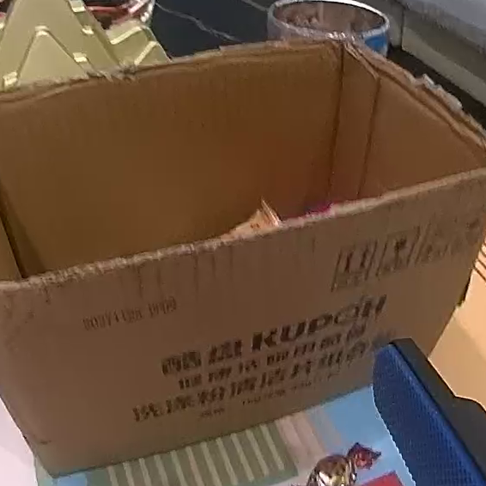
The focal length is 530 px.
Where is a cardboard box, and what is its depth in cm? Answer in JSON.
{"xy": [227, 252], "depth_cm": 17.6}
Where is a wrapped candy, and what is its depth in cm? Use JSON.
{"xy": [334, 483], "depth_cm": 22.5}
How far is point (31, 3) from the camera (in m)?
0.302
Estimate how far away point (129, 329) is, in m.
0.187
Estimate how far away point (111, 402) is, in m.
0.214
